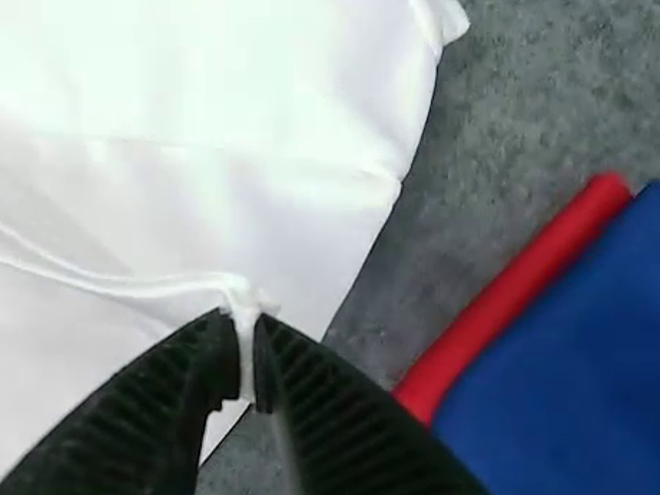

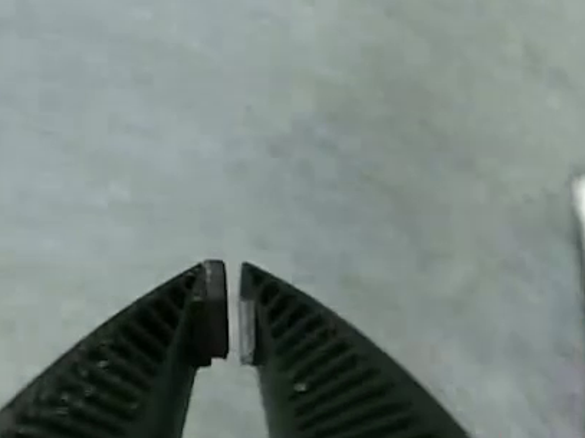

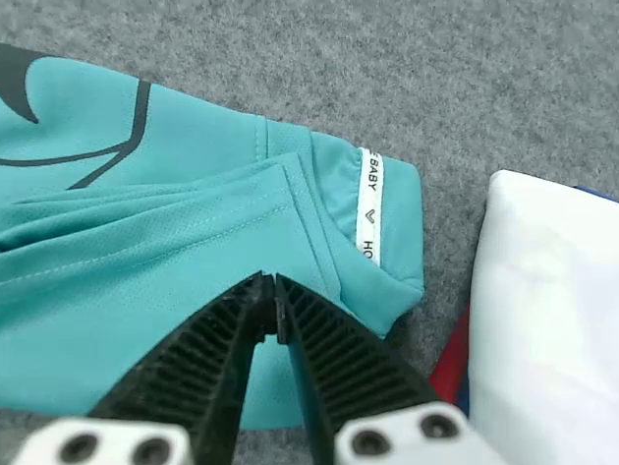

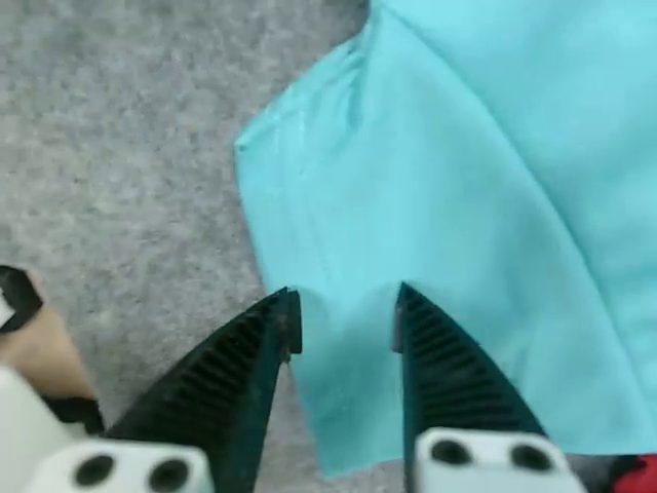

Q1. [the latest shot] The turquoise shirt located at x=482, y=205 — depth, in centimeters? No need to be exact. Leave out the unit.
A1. 12

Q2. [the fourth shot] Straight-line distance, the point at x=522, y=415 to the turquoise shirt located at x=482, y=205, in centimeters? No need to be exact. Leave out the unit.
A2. 5

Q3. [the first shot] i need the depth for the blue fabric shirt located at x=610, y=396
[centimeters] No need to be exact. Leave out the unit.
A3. 24

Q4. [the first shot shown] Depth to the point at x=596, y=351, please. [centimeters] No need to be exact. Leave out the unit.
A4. 24

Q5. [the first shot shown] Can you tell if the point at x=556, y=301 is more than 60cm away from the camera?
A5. No.

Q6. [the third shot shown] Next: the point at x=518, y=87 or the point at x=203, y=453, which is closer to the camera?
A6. point at x=203, y=453

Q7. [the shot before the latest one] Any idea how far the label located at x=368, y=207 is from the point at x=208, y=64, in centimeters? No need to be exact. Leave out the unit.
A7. 9

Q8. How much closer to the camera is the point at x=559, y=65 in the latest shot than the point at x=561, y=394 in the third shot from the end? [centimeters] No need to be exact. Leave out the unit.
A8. 19

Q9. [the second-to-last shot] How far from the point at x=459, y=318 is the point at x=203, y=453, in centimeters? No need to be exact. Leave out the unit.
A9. 16

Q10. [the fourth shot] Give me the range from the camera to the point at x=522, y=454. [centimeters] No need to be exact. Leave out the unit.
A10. 8

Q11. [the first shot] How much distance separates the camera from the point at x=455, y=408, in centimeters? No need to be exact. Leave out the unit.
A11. 23

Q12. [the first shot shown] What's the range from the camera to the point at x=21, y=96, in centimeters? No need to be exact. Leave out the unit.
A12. 21

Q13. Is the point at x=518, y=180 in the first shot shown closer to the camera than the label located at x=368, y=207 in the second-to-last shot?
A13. No.

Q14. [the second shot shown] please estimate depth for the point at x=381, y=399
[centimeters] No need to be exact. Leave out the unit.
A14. 9

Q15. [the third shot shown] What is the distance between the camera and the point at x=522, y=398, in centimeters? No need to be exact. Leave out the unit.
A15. 14

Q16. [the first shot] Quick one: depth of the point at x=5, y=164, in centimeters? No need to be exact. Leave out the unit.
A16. 20

